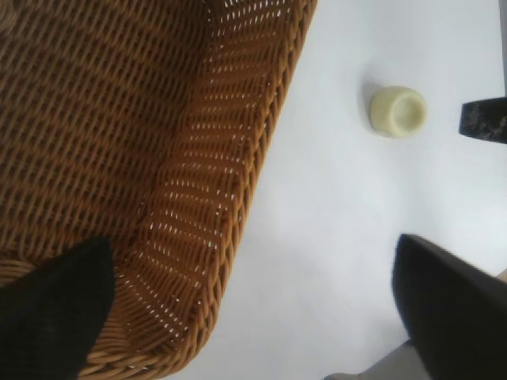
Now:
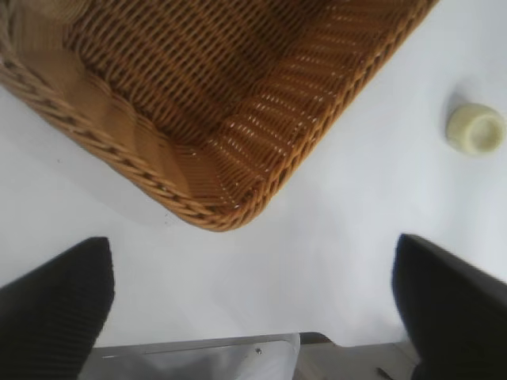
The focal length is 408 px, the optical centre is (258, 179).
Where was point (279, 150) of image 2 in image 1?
[209, 244]
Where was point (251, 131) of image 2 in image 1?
[173, 228]
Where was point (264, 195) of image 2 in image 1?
[211, 305]
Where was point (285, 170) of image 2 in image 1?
[223, 266]
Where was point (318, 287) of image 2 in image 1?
[313, 330]
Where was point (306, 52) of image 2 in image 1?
[199, 118]
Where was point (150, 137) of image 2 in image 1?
hidden
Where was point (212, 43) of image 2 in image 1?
[93, 152]
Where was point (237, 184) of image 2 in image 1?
[178, 300]
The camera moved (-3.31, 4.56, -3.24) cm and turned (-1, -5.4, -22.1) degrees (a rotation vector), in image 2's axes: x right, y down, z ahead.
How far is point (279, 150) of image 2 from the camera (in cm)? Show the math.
In image 1: (209, 244)
Lens distortion: small
With the camera's turn undone = (209, 244) rotated by (1, 5.4, 22.1) degrees = (228, 221)
Disparity in y = 221 - 150 = 71 px
Pixels from centre = 221 - 179 = 42 px
Depth = (focal length · move down - pixels from centre · move ahead) / disparity = (408 · 4.56 - 42 · (-3.24)) / 71 = (1860.48 - (-136.08)) / 71 = 1996.56 / 71 = 28.1 cm
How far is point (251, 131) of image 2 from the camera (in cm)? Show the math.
In image 1: (173, 228)
Lens distortion: small
With the camera's turn undone = (173, 228) rotated by (1, 5.4, 22.1) degrees = (201, 193)
Disparity in y = 193 - 131 = 62 px
Pixels from centre = 193 - 179 = 14 px
Depth = (focal length · move down - pixels from centre · move ahead) / disparity = (408 · 4.56 - 14 · (-3.24)) / 62 = (1860.48 - (-45.36)) / 62 = 1905.84 / 62 = 30.7 cm
